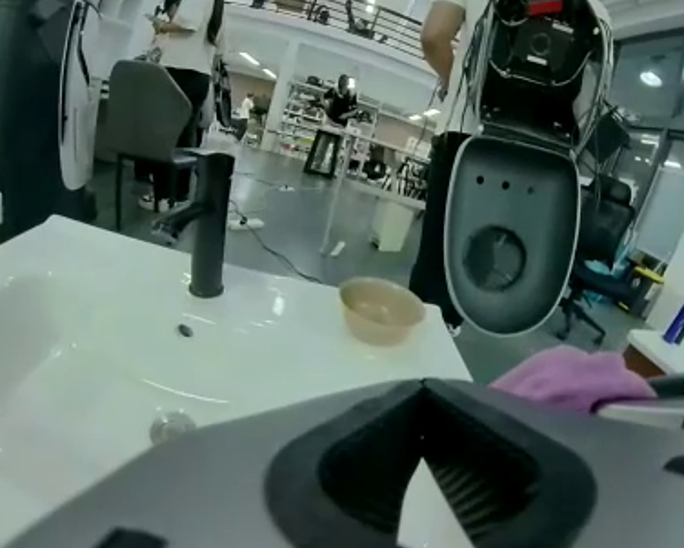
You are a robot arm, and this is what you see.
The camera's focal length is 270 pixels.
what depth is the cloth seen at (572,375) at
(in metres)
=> 0.131 m
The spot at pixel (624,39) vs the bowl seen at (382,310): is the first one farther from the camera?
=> Yes
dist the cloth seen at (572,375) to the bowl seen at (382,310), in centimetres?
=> 27.0 cm
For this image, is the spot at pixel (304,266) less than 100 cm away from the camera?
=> No
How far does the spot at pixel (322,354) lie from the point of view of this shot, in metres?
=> 0.308 m
